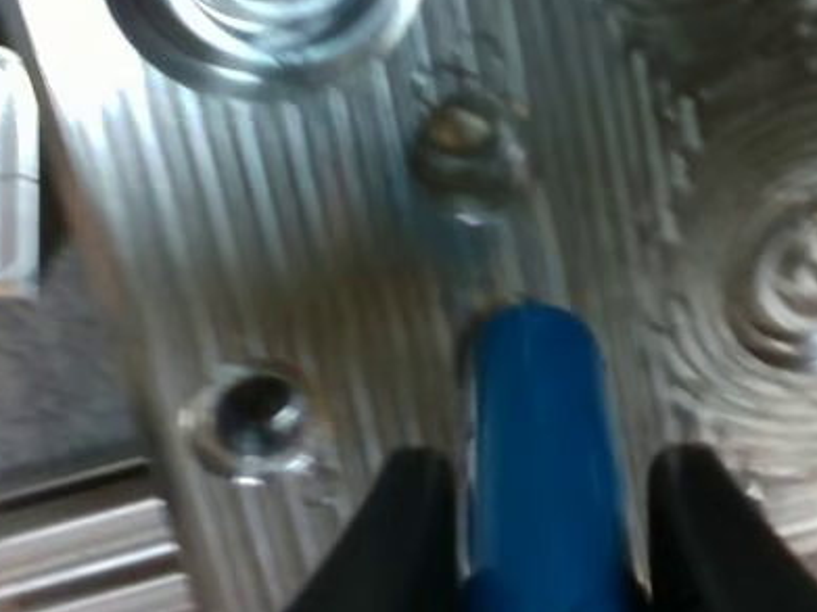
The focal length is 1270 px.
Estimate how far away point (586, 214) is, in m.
0.175
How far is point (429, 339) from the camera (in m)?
0.177
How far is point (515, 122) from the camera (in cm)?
17.0
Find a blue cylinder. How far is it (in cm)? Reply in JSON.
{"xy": [550, 592], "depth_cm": 10.2}
